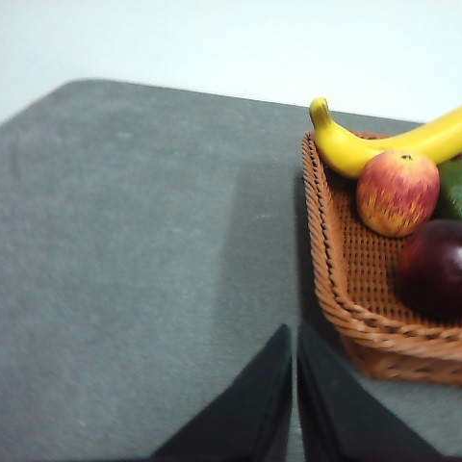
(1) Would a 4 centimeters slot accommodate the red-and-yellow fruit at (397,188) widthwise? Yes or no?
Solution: no
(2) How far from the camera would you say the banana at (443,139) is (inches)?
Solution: 16.3
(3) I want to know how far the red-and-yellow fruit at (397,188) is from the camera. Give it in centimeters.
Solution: 35.0
